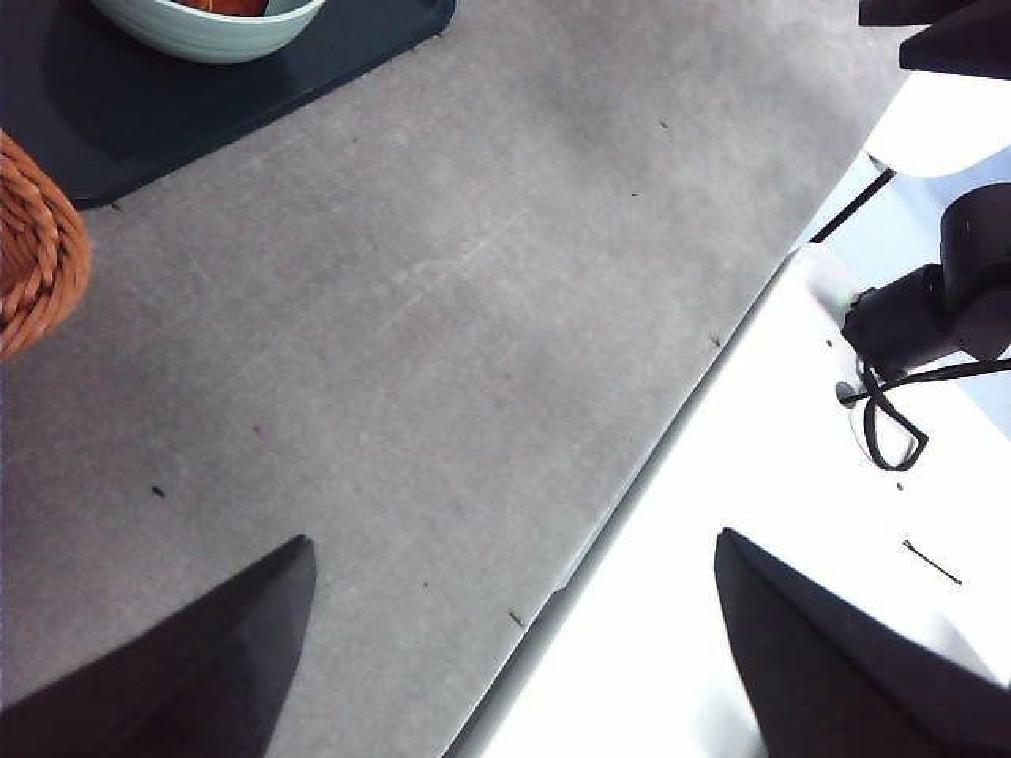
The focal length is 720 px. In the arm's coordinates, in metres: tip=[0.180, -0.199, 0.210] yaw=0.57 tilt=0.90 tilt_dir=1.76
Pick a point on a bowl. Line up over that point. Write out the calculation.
Bowl: pixel (187, 32)
Where the gripper would land: (316, 654)
Gap right in the image: about -0.090 m
Gap up in the image: about 0.227 m
Image right, in the arm's axes = (cos(yaw), sin(yaw)) = (cos(0.57), sin(0.57)) = (0.842, 0.540)
Image up, in the arm's axes = (-sin(yaw), cos(yaw)) = (-0.540, 0.842)
Move = gap right * image right + gap up * image up = -0.090 * (0.842, 0.540) + 0.227 * (-0.540, 0.842) = (-0.198, 0.143) m
Goal = tip + move = (0.180, -0.199) + (-0.198, 0.143) = (-0.018, -0.056) m
Length of the move = sqrt((-0.198)^2 + 0.143^2) = 0.244 m
Lined up already (within 0.02 m)? 0.244 >= 0.02, so no
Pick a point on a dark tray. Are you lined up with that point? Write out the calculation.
Dark tray: pixel (111, 114)
Where the gripper would land: (316, 654)
Gap right in the image: about -0.115 m
Gap up in the image: about 0.212 m
Image right, in the arm's axes = (cos(yaw), sin(yaw)) = (cos(0.57), sin(0.57)) = (0.842, 0.540)
Image up, in the arm's axes = (-sin(yaw), cos(yaw)) = (-0.540, 0.842)
Move = gap right * image right + gap up * image up = -0.115 * (0.842, 0.540) + 0.212 * (-0.540, 0.842) = (-0.211, 0.116) m
Goal = tip + move = (0.180, -0.199) + (-0.211, 0.116) = (-0.031, -0.083) m
Length of the move = sqrt((-0.211)^2 + 0.116^2) = 0.241 m
Lined up (within 0.02 m)? 0.241 >= 0.02, so no
